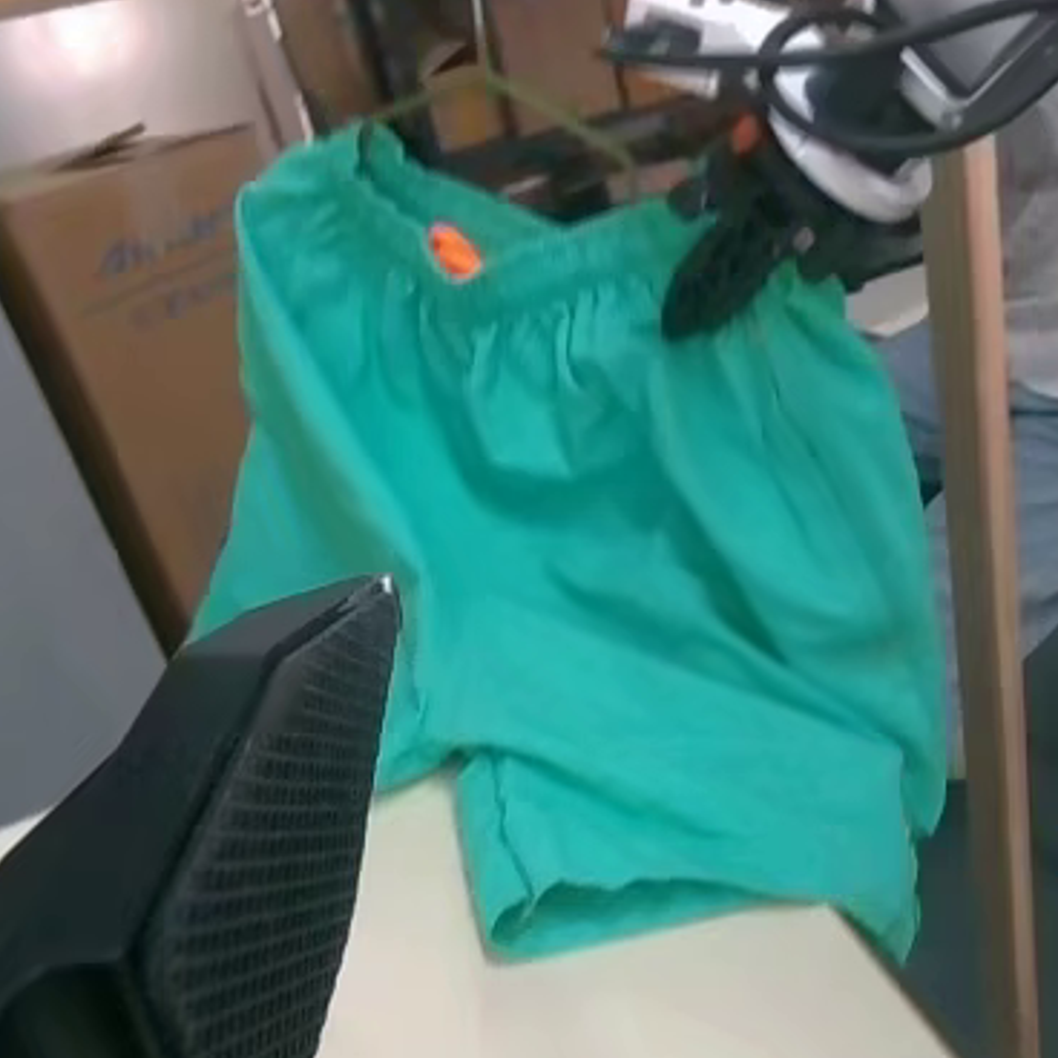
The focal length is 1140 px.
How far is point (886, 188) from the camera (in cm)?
35.5
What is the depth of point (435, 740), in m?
0.434
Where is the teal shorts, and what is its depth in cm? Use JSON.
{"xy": [587, 533], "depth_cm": 45.9}
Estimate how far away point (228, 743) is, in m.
0.070
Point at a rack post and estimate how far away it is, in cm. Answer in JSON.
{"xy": [981, 533], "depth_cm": 68.9}
